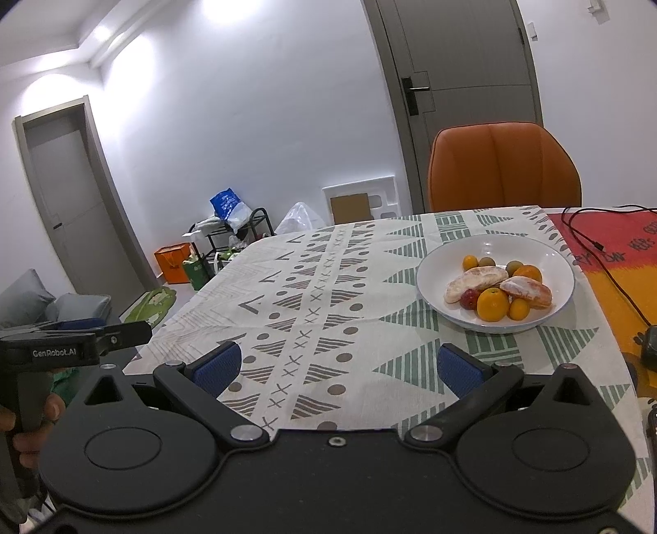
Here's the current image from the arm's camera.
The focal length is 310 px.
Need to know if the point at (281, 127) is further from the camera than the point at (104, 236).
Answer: no
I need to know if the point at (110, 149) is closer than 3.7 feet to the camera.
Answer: no
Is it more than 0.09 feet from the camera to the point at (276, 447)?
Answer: yes
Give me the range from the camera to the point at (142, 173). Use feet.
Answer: About 7.1 feet.
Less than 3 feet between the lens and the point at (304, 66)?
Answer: no
